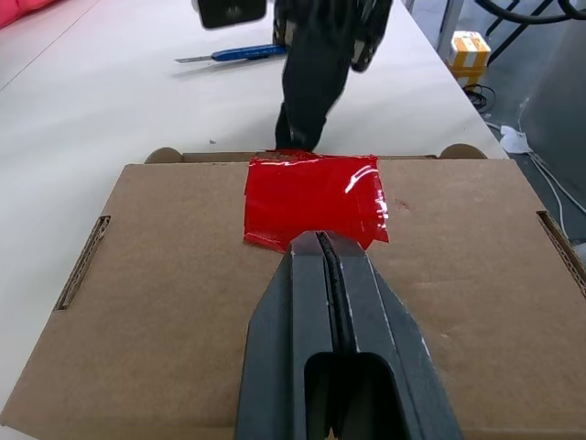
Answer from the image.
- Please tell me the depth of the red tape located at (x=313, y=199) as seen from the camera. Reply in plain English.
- I'd estimate 4.9 in.
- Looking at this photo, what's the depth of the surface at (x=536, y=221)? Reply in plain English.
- 4.8 in.
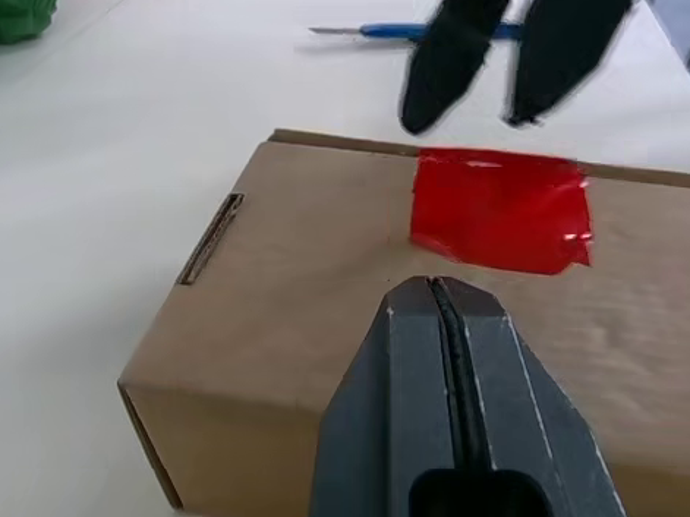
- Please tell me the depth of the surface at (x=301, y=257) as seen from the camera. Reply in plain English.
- I'd estimate 5.2 in.
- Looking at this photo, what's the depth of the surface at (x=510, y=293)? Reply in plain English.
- 4.7 in.
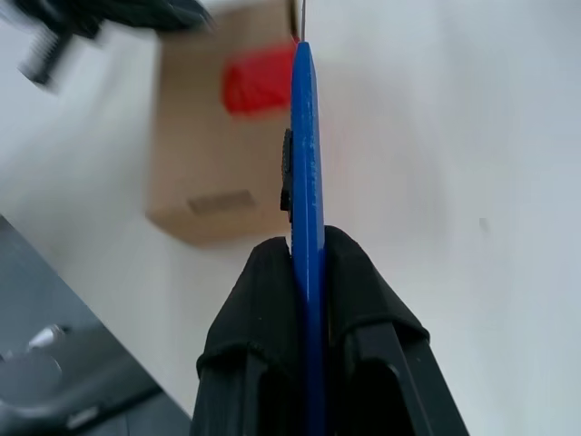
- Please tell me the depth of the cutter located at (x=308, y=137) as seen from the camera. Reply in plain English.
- I'd estimate 3.6 in.
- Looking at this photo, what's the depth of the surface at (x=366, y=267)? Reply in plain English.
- 2.8 in.
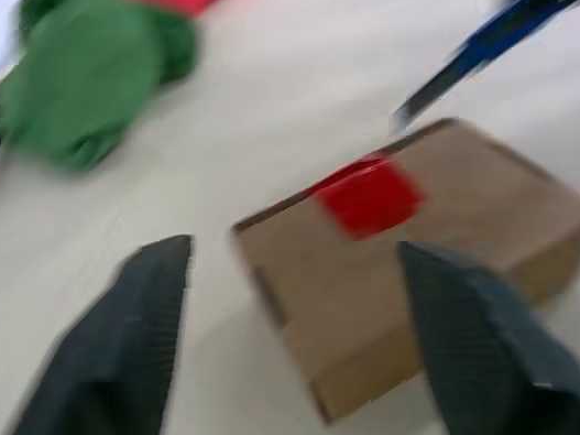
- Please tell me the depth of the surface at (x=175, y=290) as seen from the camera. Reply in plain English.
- I'd estimate 3.3 in.
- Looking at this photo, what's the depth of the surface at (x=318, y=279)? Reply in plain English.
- 6.2 in.
